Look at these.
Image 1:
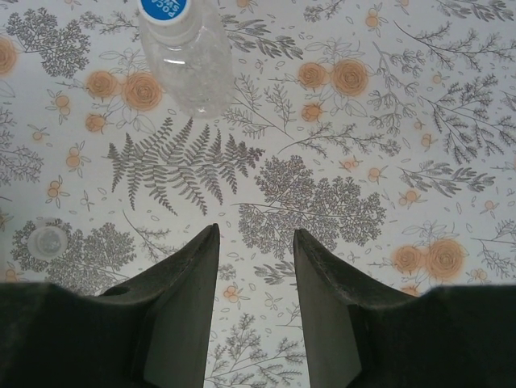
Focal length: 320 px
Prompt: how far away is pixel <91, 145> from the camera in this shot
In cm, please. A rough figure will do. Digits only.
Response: 32

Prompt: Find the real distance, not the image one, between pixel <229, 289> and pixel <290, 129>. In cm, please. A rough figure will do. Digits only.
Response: 18

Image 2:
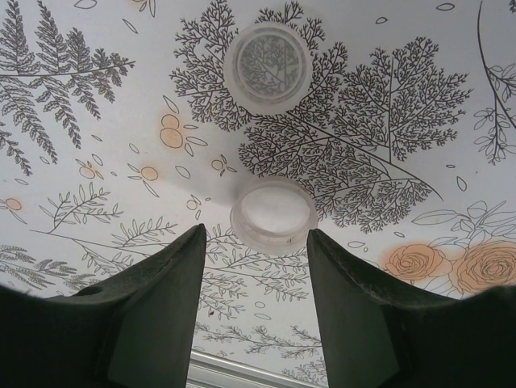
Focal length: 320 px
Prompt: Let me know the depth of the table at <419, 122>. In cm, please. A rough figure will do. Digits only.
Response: 13

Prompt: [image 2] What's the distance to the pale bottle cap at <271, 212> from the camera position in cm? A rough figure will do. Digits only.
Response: 16

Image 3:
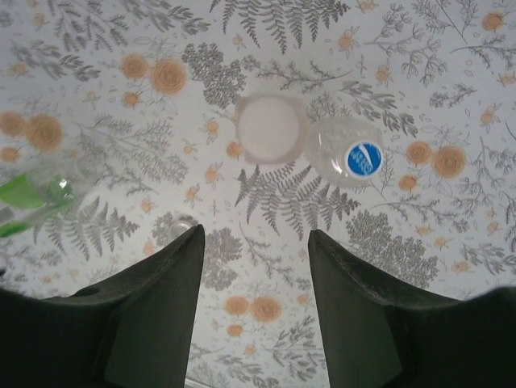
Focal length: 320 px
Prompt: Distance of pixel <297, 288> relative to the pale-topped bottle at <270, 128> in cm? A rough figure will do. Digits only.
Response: 21

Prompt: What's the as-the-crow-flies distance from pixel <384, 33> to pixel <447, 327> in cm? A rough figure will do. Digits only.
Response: 40

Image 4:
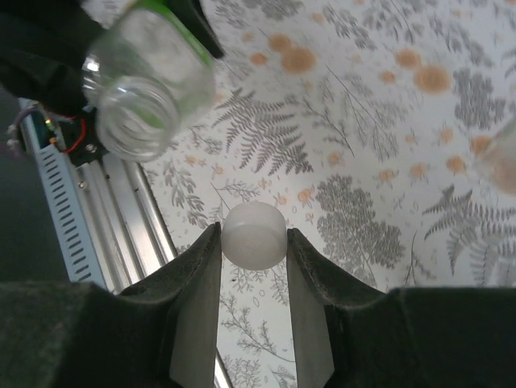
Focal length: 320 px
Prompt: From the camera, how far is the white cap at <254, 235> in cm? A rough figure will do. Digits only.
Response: 14

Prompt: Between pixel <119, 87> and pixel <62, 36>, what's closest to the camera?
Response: pixel <119, 87>

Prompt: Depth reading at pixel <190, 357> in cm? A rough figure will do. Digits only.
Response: 8

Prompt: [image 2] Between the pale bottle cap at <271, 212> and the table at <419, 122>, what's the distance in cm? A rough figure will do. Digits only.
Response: 8

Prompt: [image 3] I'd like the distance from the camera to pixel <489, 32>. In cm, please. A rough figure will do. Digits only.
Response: 36

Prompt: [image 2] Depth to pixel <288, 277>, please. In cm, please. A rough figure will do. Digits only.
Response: 19

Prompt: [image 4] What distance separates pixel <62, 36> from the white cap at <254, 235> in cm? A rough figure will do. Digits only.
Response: 14

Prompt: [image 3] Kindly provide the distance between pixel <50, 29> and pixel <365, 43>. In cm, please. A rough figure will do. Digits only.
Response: 37

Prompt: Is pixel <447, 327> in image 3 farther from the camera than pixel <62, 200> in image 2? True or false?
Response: false

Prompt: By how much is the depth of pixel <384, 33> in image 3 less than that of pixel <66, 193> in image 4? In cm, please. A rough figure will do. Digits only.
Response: 6

